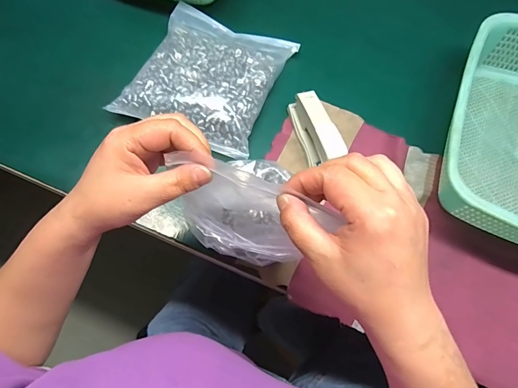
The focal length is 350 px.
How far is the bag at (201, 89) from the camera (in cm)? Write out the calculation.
Edge pixels: (107, 104), (247, 159)
Real size ≈ 19.7 cm
Apparent size = √((247 − 107)² + (159 − 104)²) = 150 px
Distance from the camera = focal length × real size / apparent size = 350 × 19.7 / 150 = 46.0 cm
